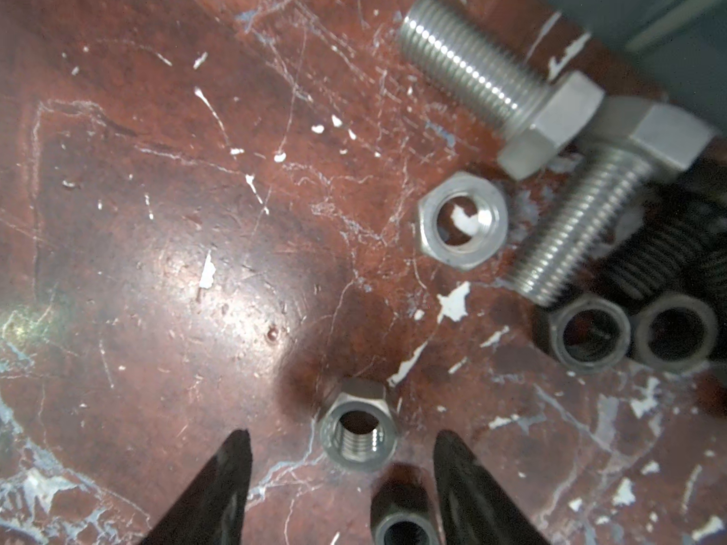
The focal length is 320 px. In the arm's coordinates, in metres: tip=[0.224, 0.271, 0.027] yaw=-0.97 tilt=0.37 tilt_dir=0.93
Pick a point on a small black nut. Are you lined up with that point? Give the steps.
Small black nut: pixel (405, 520)
Going straight down, the gripper lands at: (338, 428)
Error right in the picture ≈ 0.021 m
Error up in the picture ≈ -0.028 m
Picture right, in the arm's axes = (cos(yaw), sin(yaw)) = (cos(-0.97), sin(-0.97)) = (0.565, -0.825)
Picture up, in the arm's axes = (-sin(yaw), cos(yaw)) = (0.825, 0.565)
Move = error right * picture right + error up * picture up = 0.021 * (0.565, -0.825) + (-0.028) * (0.825, 0.565) = (-0.011, -0.033) m
New position = tip + move = (0.224, 0.271) + (-0.011, -0.033) = (0.213, 0.238) m
Distance to move = sqrt((-0.011)^2 + (-0.033)^2) = 0.035 m
Lined up (within 0.02 m)? 0.035 >= 0.02, so no
